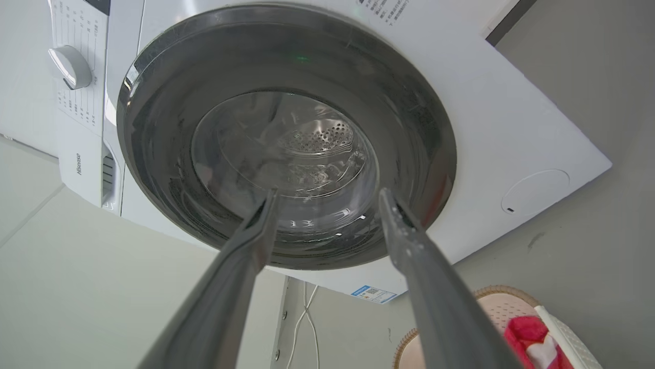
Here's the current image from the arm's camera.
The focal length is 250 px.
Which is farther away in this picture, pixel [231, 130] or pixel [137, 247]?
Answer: Pixel [137, 247].
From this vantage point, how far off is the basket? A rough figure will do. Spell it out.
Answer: Forty centimetres.
